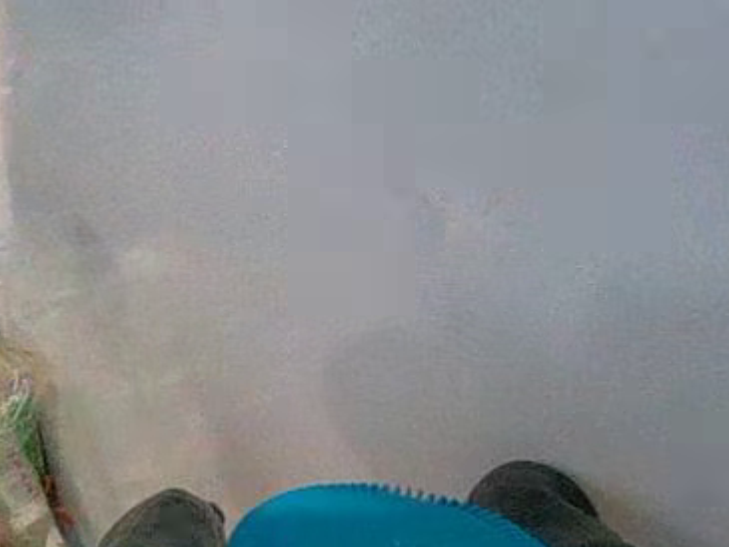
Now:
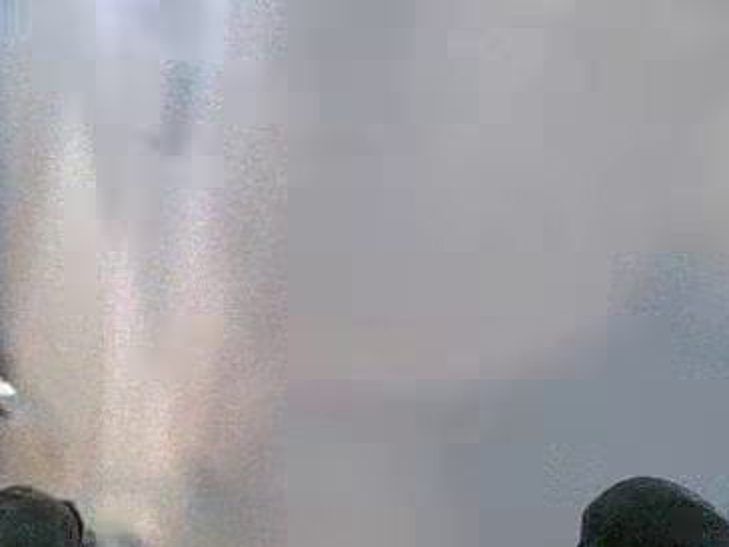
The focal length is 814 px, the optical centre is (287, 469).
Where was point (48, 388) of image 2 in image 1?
out of view
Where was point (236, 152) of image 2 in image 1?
out of view
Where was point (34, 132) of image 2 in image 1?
out of view
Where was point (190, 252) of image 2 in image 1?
out of view
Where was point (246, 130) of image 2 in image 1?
out of view
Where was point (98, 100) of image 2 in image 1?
out of view
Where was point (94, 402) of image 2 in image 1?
out of view
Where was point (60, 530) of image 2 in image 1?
on the gripper
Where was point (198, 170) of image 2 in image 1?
out of view
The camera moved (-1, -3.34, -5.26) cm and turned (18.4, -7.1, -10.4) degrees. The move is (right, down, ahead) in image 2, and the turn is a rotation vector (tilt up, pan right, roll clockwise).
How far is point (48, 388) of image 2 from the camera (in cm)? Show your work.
Match in image 1: out of view, so can't triangulate
Depth ≈ 45.6 cm
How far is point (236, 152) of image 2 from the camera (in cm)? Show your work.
Match in image 1: out of view, so can't triangulate
Depth ≈ 28.9 cm
